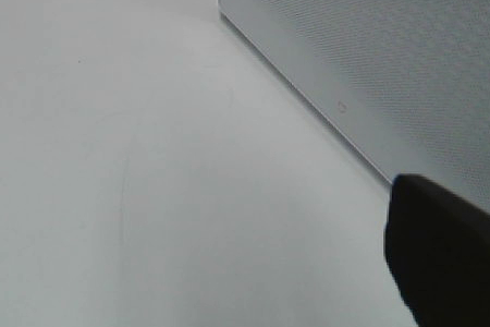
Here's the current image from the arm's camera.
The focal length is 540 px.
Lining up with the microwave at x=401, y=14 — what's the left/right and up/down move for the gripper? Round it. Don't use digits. Right: fourteen centimetres, up: one centimetre
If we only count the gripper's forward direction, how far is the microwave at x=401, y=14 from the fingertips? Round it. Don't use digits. Twenty-three centimetres
